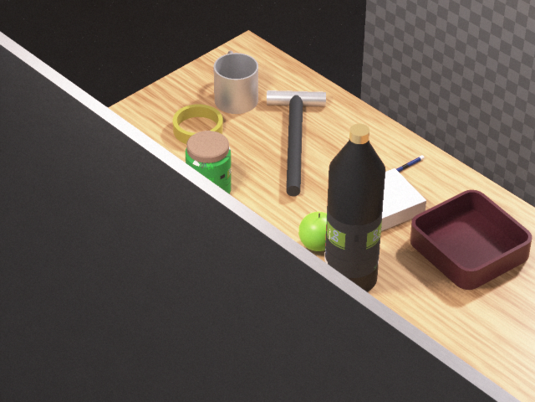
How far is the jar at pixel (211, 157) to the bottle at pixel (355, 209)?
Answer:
roughly 1.1 feet
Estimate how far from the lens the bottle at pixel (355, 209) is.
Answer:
roughly 7.7 feet
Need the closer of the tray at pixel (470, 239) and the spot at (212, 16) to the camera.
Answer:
the tray at pixel (470, 239)
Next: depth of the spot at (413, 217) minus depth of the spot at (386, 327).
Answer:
roughly 2.3 feet
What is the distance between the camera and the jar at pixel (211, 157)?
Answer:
roughly 8.4 feet
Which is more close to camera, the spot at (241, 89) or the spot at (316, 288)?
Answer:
the spot at (316, 288)
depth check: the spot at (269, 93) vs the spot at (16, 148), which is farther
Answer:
the spot at (269, 93)
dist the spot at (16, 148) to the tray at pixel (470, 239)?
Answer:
roughly 2.5 feet
